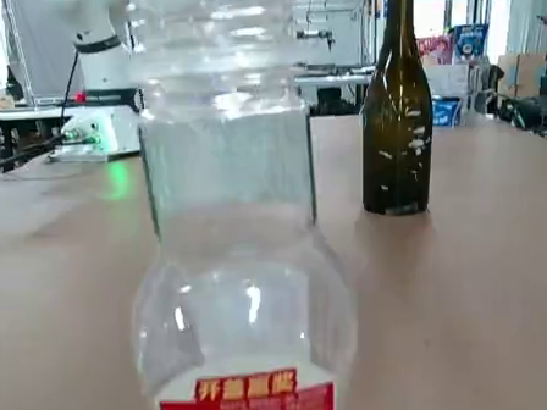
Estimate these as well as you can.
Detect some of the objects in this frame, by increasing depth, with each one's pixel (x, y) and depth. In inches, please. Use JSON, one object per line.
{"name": "blue snack bag", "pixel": [446, 112], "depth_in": 50.9}
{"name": "blue snack bag", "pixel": [470, 40], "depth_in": 51.5}

